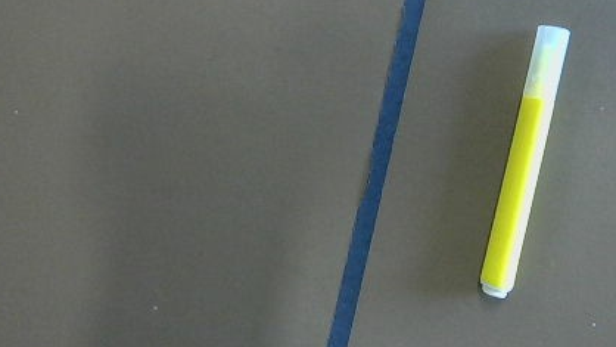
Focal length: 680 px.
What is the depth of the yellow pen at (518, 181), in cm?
32.8
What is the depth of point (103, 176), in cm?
34.4
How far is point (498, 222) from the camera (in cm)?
33.1
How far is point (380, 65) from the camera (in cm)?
34.1
